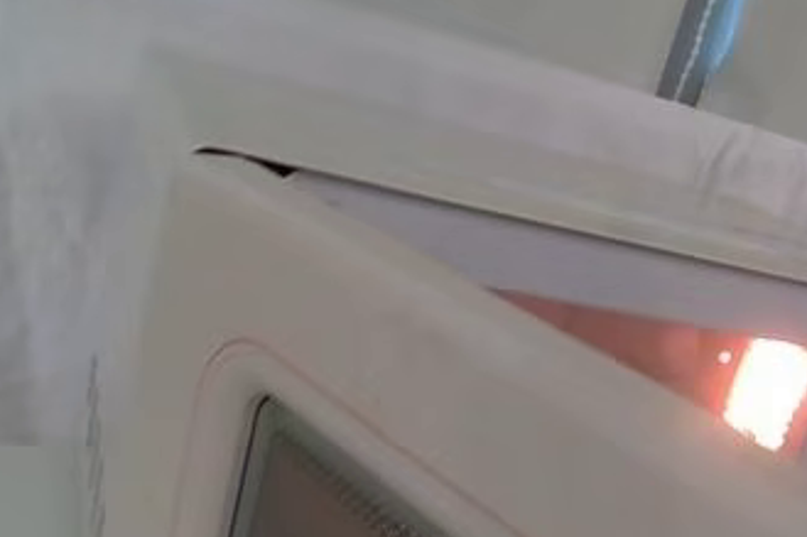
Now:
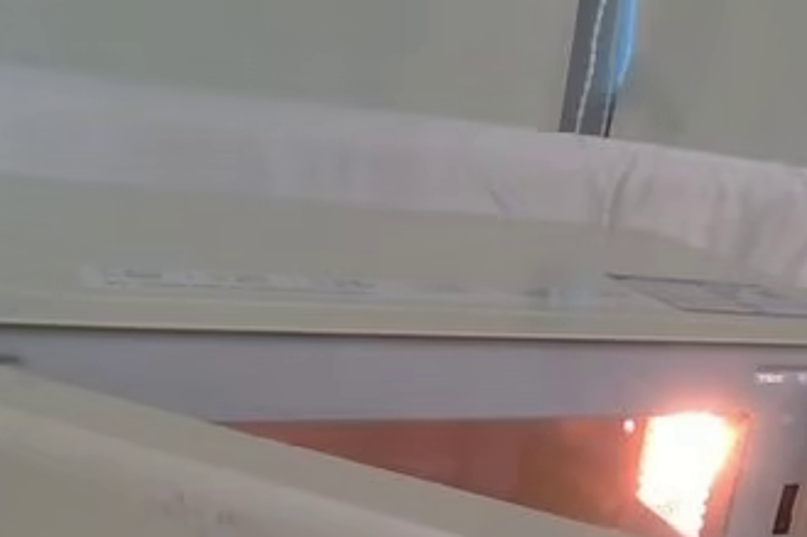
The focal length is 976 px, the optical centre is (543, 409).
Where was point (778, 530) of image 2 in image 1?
out of view
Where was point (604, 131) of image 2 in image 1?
[701, 107]
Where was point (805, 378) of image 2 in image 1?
out of view
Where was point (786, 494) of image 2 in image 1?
out of view
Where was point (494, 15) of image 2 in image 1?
out of view
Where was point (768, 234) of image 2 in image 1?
out of view
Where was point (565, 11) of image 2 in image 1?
out of view
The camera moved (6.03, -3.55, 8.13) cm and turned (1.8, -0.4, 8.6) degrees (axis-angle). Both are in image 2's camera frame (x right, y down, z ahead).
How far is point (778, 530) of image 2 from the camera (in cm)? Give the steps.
Match in image 1: out of view, so can't triangulate
Depth ≈ 40.6 cm
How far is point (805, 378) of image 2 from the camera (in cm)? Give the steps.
Match in image 1: out of view, so can't triangulate
Depth ≈ 38.7 cm
